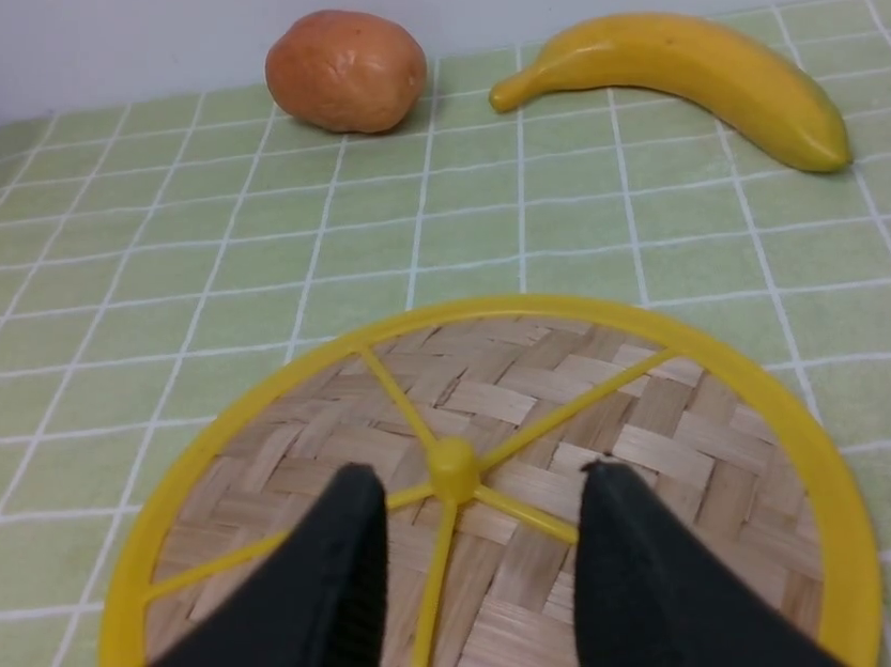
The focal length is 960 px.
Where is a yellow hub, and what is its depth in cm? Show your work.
Location: (454, 465)
Opposite edges: (448, 438), (461, 504)
Apparent span = √((461 - 448)² + (504 - 438)²) = 67 px
Real span ≈ 1.9 cm
Depth = focal length × real span / apparent span = 960 × 1.9 / 67 = 27.2 cm
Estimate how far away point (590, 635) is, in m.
0.108
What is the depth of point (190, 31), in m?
0.519
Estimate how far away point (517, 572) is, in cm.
26.0
